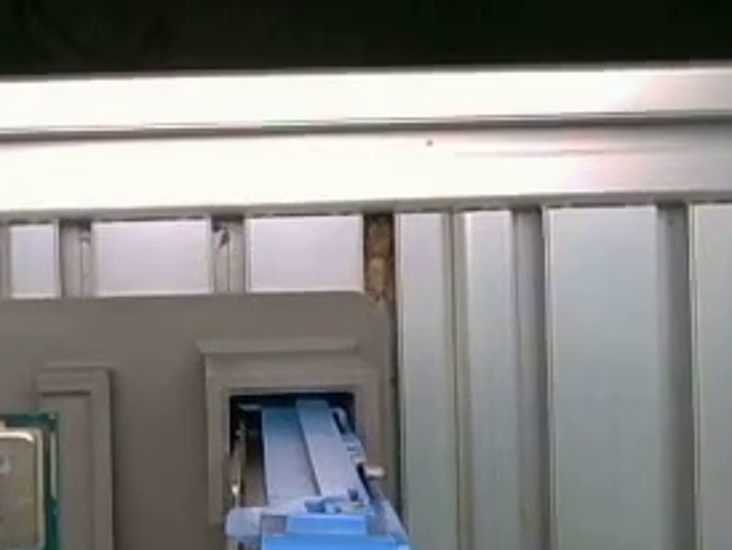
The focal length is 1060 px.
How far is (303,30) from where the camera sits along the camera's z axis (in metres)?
1.098

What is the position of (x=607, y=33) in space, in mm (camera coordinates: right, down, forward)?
(258, -261, 1149)

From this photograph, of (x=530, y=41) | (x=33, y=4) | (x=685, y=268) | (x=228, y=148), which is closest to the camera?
(x=228, y=148)

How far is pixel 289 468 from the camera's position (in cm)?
19.1

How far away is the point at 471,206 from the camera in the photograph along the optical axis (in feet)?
0.942

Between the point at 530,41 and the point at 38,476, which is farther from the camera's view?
the point at 530,41

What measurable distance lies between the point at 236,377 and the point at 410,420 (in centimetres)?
6.0

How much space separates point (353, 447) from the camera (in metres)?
0.203

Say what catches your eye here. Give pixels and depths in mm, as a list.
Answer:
- disk (311, 468): 189 mm

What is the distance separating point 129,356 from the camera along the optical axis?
0.870 ft

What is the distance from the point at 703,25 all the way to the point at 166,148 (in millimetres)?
1011

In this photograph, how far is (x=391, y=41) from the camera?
111.2 cm

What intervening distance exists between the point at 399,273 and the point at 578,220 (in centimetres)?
5.1

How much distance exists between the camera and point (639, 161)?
0.293 metres

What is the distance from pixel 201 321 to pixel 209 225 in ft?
0.085

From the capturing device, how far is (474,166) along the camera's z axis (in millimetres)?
286

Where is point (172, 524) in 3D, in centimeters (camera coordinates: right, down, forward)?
(-4.9, 6.3, 26.8)

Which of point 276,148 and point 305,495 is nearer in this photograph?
point 305,495
